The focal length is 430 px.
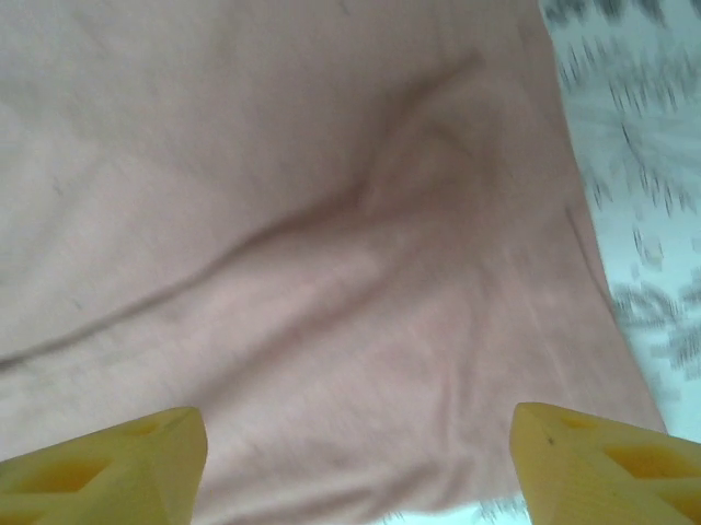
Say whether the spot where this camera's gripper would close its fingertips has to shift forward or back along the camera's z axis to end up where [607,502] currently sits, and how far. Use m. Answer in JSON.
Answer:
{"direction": "back", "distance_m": 0.032}

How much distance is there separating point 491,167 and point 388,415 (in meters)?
0.104

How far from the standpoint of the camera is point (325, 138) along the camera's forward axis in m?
0.165

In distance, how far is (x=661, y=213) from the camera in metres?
0.150

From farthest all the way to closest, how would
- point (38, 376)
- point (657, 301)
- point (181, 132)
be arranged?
point (38, 376) > point (181, 132) > point (657, 301)

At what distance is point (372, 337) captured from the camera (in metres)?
0.169

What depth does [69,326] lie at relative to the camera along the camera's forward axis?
0.190 meters

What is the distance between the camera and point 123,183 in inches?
7.05

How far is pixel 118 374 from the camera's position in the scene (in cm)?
18.9

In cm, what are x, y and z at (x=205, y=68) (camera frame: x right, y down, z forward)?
(-5.9, -7.7, 16.9)

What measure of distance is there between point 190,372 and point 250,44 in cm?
13.7

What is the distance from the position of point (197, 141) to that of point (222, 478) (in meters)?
0.145

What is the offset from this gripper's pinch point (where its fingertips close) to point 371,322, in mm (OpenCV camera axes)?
(6, -12, 76)

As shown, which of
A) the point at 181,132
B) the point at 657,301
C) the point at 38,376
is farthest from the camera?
the point at 38,376

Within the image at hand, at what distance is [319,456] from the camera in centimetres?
17.8

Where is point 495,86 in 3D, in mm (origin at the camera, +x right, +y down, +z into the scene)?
(51, -63, 154)

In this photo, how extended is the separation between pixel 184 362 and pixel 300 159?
0.100 m

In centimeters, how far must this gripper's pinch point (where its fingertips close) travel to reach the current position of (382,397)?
8.1

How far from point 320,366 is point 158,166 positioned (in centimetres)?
10.6

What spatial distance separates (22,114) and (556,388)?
9.78 inches

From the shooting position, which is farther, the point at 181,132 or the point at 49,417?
the point at 49,417

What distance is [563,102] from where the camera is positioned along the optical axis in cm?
15.1

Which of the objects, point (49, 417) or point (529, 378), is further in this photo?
point (49, 417)

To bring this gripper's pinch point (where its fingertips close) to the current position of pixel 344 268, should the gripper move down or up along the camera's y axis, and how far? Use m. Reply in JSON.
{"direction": "up", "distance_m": 0.033}

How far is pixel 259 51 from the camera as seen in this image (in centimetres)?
16.5

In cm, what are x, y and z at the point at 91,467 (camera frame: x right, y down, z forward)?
(-4.4, 3.4, 7.1)
